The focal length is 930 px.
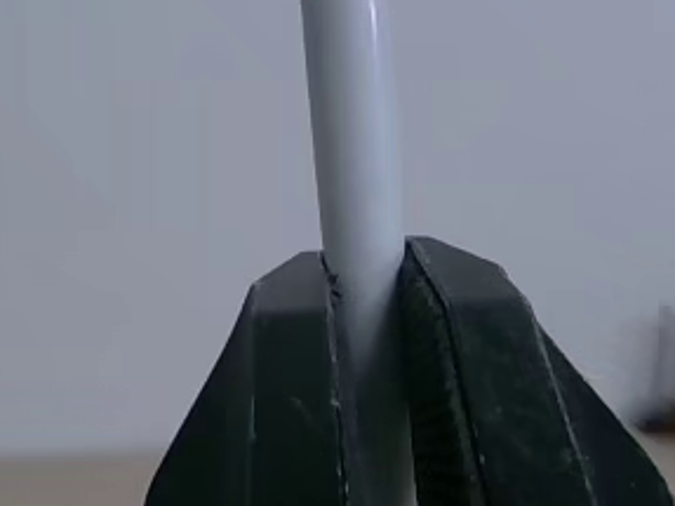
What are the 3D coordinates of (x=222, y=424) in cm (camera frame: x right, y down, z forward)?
(-0.8, 1.3, 6.9)

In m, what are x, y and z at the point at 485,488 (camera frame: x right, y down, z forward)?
(0.010, 0.015, 0.062)

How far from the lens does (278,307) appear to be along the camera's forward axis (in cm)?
7.8

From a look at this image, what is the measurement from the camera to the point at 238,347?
0.075 m

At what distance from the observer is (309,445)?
0.065 m

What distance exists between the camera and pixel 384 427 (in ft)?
0.285

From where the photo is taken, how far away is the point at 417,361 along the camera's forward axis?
8.2 centimetres

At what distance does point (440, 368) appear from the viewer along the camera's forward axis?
2.85 inches

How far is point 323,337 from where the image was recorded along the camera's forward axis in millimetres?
75

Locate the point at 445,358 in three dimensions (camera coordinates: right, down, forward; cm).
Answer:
(0.8, 0.8, 7.2)

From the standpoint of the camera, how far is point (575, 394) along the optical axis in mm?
70

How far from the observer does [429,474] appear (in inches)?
2.88
